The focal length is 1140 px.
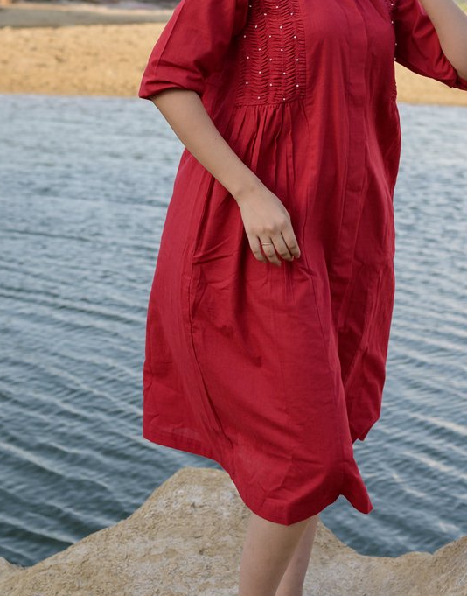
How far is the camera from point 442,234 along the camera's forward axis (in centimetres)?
740

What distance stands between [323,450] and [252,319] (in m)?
0.27

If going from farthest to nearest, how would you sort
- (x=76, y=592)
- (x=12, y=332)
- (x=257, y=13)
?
(x=12, y=332) → (x=76, y=592) → (x=257, y=13)

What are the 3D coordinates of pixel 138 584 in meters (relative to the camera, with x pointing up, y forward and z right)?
(-0.68, 2.73, -0.22)

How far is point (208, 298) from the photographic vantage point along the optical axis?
2131 mm

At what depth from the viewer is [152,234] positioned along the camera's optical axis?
7.20 m

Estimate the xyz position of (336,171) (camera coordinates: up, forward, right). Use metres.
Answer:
(0.24, 2.12, 0.19)

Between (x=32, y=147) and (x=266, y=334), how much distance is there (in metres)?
8.76

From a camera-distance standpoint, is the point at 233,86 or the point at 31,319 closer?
the point at 233,86

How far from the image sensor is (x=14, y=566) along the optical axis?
120 inches

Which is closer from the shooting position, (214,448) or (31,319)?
(214,448)

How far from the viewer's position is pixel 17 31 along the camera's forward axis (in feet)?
71.3

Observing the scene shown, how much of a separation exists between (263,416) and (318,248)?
0.33 metres

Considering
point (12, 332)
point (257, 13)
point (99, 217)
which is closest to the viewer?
point (257, 13)

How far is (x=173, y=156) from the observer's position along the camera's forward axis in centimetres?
1024

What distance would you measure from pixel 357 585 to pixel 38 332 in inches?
115

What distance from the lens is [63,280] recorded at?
620 cm

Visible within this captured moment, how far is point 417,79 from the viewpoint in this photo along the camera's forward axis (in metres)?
16.7

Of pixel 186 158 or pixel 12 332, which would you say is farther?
pixel 12 332

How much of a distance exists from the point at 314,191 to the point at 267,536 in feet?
2.17

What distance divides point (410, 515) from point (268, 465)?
1.82 m

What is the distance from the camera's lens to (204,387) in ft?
7.17

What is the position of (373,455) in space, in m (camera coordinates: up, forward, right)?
(-0.58, 4.23, 0.52)
